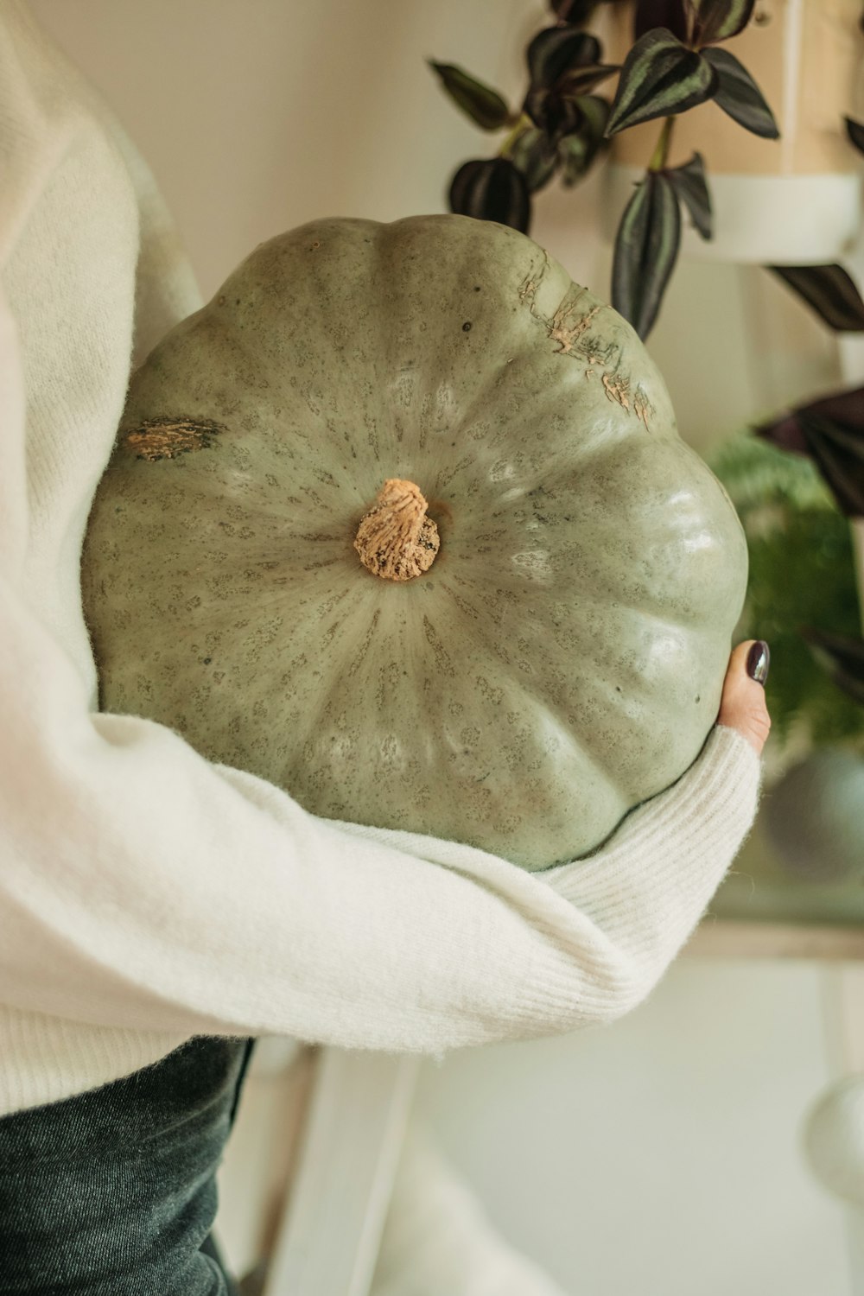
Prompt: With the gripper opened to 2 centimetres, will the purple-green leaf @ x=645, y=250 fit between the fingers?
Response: no

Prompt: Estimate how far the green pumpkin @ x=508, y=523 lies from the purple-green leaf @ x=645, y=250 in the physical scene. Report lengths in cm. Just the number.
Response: 28.4

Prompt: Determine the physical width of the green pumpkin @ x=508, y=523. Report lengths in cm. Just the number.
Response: 30.3

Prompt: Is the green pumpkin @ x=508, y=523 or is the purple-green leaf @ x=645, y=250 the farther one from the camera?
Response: purple-green leaf

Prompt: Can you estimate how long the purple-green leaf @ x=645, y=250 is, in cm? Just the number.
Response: 9.5

